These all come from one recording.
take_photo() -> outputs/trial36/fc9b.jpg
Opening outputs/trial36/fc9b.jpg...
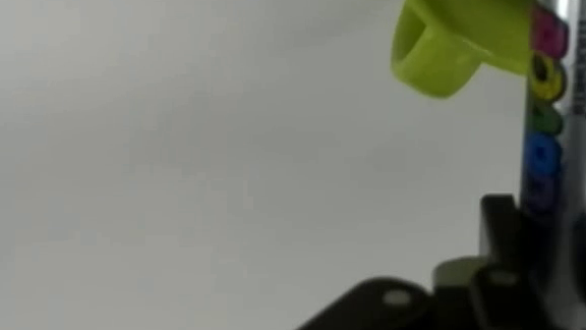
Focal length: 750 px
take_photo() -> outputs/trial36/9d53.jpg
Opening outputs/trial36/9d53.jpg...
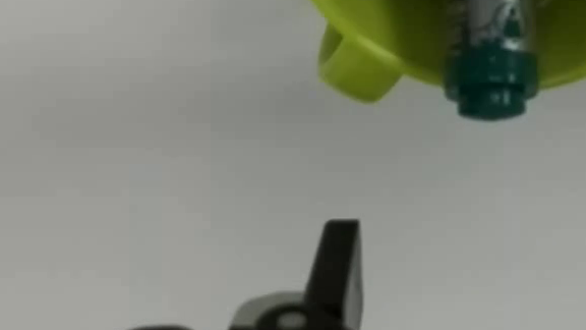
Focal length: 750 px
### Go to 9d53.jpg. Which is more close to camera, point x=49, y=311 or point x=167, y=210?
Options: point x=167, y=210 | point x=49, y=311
point x=167, y=210

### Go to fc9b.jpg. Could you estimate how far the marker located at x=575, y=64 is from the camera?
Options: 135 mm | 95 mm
135 mm

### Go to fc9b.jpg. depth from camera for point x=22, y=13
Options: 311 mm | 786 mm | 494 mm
311 mm

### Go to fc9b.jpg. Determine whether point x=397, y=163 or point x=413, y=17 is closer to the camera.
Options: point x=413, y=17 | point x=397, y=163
point x=413, y=17

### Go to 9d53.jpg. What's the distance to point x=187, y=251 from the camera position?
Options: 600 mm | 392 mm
392 mm

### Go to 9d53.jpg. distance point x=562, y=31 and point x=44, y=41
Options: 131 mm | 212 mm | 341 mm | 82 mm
212 mm

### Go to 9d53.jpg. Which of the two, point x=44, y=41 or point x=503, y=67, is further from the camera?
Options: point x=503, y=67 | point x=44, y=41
point x=44, y=41

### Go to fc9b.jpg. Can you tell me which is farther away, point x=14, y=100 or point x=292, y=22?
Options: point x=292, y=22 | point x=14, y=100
point x=14, y=100

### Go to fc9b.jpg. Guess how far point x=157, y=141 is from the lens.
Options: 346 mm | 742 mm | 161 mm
346 mm

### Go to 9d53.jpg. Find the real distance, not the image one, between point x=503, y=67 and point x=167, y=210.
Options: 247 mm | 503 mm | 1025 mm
247 mm

